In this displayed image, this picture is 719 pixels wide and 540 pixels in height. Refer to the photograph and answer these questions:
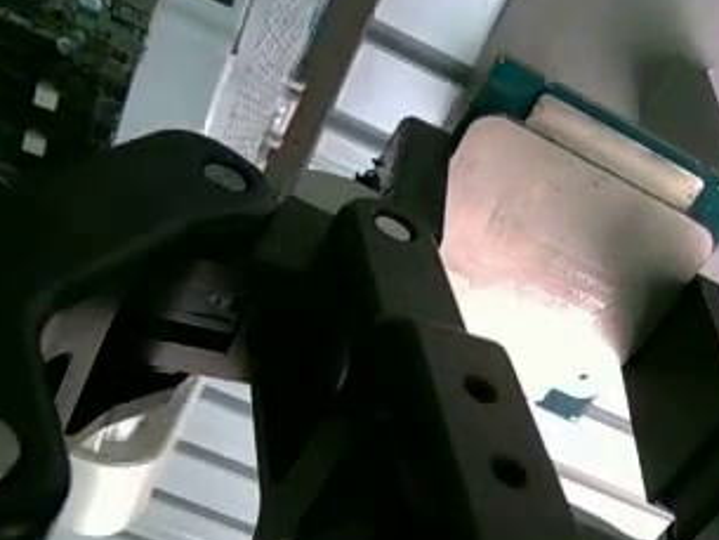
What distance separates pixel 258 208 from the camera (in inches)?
4.34

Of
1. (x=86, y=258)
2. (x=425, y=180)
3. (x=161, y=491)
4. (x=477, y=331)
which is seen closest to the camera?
(x=86, y=258)

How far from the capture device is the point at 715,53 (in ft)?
1.077

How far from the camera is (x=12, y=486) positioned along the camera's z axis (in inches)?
2.63

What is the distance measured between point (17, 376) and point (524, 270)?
91 millimetres

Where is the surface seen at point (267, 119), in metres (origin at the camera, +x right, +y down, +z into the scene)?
(-0.029, -0.048, 0.309)

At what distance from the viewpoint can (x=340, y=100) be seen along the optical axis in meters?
0.370

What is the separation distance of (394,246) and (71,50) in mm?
276

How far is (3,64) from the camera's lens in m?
0.366

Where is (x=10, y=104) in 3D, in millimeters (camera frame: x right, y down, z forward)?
(-130, -62, 374)

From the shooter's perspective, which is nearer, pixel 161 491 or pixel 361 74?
pixel 361 74

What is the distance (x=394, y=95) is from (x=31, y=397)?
0.304 m

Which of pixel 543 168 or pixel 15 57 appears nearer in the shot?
pixel 543 168

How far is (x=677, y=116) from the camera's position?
312 mm

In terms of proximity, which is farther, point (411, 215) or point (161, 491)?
point (161, 491)

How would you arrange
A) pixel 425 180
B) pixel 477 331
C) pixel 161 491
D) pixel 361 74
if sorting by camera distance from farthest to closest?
pixel 161 491 > pixel 361 74 > pixel 477 331 > pixel 425 180

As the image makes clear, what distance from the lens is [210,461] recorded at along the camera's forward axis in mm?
482

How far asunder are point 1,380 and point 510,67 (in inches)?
3.51

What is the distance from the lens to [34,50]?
1.186 feet

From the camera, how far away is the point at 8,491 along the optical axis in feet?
0.217

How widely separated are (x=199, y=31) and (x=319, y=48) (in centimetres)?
15.9

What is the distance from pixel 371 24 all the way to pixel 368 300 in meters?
0.270

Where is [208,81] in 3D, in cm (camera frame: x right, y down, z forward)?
(-2.9, -3.7, 19.1)
